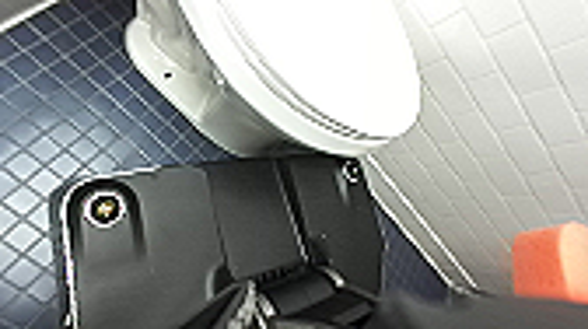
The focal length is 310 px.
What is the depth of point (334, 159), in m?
0.767
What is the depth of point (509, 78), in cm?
65.9
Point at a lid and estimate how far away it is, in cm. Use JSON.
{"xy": [330, 47], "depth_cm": 56.0}
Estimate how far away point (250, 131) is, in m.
0.785
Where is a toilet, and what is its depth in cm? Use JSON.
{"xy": [285, 75], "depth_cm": 48.4}
